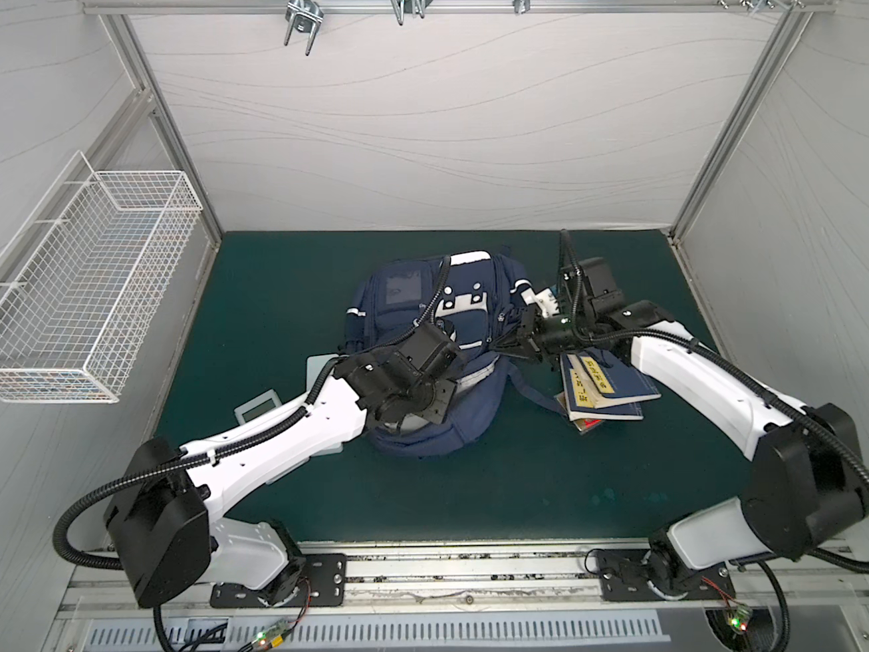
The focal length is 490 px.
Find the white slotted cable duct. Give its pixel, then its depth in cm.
(638, 623), 72.5 cm
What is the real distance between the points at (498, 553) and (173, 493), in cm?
53.4
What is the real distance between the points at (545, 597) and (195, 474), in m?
0.593
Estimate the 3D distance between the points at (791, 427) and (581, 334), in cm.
25.2
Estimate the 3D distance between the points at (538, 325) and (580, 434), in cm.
30.0
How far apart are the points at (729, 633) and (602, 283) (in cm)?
58.6
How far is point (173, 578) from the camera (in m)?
0.420
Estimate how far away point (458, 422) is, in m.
0.796
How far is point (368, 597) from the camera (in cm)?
74.1
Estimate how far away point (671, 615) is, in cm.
72.8
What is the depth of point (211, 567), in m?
0.464
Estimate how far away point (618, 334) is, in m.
0.612
